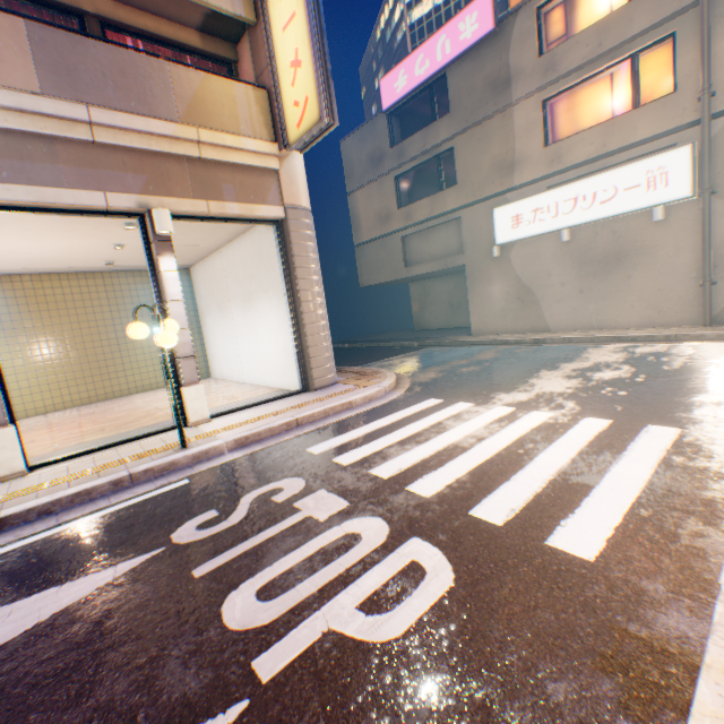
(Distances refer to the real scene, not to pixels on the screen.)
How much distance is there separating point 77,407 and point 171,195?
8950mm

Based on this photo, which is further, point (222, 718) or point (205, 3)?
point (205, 3)

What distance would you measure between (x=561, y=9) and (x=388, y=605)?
60.3 feet

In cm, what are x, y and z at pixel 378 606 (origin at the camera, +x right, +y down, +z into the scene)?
(11, 172, 254)

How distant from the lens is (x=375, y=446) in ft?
18.1

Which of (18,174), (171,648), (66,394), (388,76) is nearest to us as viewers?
(171,648)

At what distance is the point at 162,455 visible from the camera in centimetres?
583

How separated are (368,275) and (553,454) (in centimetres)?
1844

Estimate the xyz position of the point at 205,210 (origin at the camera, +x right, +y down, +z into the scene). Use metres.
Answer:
(-3.21, -3.10, 7.42)

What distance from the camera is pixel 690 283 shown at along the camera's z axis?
35.9ft

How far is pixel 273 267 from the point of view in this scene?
935 cm

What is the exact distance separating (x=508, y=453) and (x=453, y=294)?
755 inches

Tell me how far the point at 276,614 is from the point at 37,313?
1341 cm

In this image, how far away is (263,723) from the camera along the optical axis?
1897 mm

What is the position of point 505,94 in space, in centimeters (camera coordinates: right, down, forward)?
(549, -1027, 1389)

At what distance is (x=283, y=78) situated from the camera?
748 cm

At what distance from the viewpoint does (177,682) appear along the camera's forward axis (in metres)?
2.19

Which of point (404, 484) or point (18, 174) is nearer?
point (404, 484)

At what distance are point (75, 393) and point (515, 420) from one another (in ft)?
44.2

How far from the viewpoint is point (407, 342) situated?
18.0m

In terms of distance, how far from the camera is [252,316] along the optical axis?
10.9 m

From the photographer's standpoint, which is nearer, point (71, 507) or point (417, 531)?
point (417, 531)

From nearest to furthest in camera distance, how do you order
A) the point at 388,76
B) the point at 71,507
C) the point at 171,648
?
the point at 171,648 < the point at 71,507 < the point at 388,76
